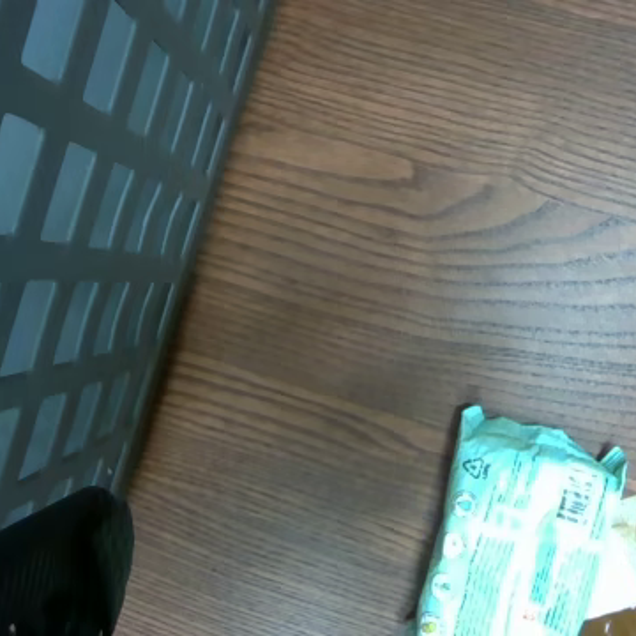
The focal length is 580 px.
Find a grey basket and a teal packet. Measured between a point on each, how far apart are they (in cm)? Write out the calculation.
Grey basket: pixel (34, 115), depth ≈ 13.0 cm
Teal packet: pixel (532, 495), depth ≈ 25.7 cm
Gap across the image ≈ 19.1 cm
Depth gap = 25.7 − 13.0 = 12.7 cm
Straight-line distance = √(gap across the image² + depth gap²) = √(19.1² + 12.7²) = 22.9 cm
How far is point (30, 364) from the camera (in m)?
0.161
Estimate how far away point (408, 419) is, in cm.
28.4
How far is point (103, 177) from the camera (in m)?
0.170
